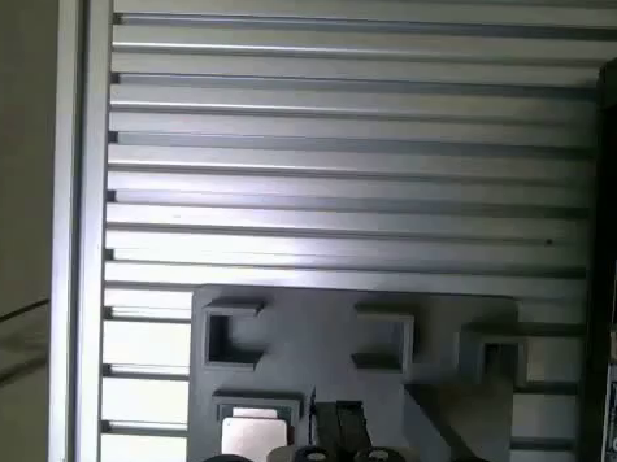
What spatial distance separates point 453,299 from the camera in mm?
341

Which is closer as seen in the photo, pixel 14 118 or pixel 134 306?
pixel 134 306

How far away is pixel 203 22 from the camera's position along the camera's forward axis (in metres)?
0.351

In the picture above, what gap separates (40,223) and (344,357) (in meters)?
1.030

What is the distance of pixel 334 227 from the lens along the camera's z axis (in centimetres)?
34.7

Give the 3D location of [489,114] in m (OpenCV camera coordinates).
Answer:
(0.120, -0.077, 0.349)

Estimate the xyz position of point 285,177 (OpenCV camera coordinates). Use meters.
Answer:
(-0.016, -0.036, 0.347)

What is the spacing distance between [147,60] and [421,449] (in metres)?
0.300

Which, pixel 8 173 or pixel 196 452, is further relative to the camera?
pixel 8 173

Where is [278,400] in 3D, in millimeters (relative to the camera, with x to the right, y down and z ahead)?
(-19, 109, 324)

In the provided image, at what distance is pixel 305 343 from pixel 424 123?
0.166 m

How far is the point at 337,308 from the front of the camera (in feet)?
1.113

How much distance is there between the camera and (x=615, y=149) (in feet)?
1.078

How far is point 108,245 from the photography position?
0.344 m

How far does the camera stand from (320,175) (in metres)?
0.348

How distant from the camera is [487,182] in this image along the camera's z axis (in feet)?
1.142

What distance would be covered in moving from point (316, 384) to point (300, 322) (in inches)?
1.69

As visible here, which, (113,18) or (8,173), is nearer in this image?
(113,18)

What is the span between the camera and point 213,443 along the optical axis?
0.333 m

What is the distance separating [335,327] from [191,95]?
18.3 centimetres

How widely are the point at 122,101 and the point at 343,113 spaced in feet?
0.488
